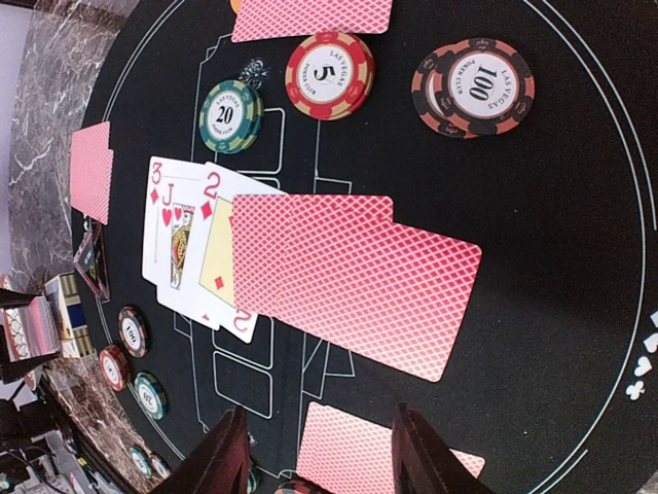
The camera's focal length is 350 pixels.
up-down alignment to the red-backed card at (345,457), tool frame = 90 mm down.
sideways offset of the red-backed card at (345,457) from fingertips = 14 mm right.
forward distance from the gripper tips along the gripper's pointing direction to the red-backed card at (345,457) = 42 mm.
